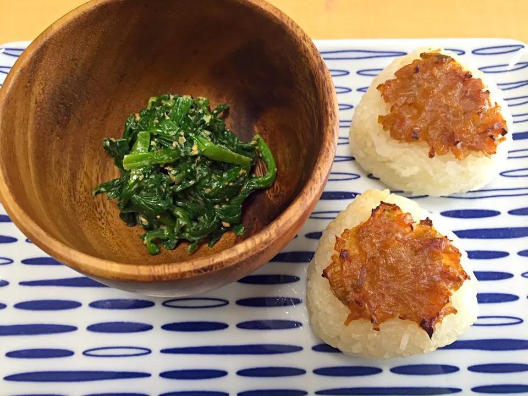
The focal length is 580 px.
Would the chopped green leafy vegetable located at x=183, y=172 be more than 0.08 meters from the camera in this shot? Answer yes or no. Yes.
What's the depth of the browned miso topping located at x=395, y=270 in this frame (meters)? Approx. 0.204 meters.
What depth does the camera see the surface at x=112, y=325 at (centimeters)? Approx. 21.2 centimeters.
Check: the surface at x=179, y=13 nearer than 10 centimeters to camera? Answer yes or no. No.
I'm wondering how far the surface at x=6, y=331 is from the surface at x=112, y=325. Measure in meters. Approx. 0.038 meters.
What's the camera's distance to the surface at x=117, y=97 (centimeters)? Approx. 21.7 centimeters.
